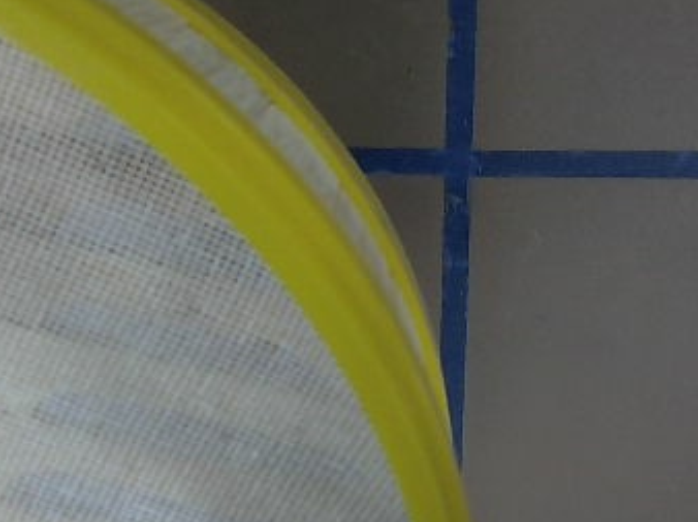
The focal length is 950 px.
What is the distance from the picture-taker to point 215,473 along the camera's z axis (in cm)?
16.8

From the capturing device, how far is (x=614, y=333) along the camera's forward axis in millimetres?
366

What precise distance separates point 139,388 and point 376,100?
0.200 metres

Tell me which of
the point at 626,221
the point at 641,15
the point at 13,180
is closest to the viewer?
the point at 13,180

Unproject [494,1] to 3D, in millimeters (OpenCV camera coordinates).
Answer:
(51, -91, 330)

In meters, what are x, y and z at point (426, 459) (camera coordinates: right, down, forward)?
(0.011, 0.027, 0.130)

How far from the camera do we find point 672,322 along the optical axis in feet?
1.189

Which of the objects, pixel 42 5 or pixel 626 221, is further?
pixel 626 221

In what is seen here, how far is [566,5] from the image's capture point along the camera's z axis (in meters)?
0.329

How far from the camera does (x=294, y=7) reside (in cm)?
33.5

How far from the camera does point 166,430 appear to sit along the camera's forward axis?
0.550 ft

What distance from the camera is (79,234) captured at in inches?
6.21

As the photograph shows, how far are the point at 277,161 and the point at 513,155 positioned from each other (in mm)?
235

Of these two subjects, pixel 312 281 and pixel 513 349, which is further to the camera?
pixel 513 349

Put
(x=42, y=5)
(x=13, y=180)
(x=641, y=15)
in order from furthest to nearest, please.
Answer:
(x=641, y=15), (x=13, y=180), (x=42, y=5)

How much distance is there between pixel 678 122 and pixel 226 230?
235 millimetres

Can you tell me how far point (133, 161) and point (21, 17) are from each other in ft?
0.145

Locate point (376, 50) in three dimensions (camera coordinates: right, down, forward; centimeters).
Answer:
(1.0, -7.5, 33.8)

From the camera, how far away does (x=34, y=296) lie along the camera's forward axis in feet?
0.534

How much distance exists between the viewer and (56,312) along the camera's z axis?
164 millimetres

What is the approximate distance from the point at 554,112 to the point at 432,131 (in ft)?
0.145

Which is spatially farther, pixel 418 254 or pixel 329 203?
pixel 418 254

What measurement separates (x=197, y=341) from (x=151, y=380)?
0.012m
